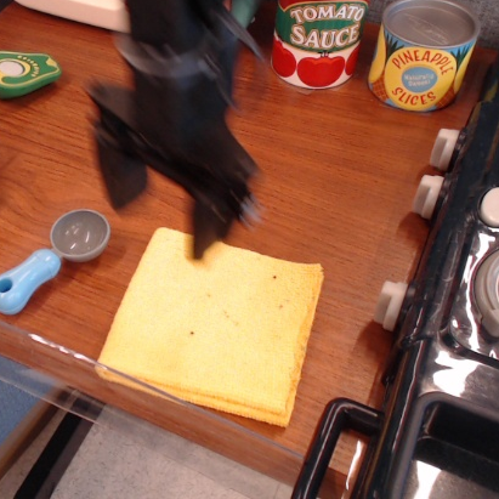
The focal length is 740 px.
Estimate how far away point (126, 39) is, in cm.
31.2
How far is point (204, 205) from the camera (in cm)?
32.9
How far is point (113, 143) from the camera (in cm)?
36.2
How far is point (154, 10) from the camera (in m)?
0.290
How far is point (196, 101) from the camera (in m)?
0.322
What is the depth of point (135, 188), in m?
0.395
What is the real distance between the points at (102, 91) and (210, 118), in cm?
5.9
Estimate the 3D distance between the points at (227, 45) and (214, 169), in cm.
5.4
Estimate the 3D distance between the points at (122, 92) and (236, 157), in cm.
7.3
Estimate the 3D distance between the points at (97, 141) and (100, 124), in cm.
0.9
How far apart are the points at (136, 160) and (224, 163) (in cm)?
7.5
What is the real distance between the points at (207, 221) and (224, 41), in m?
0.080
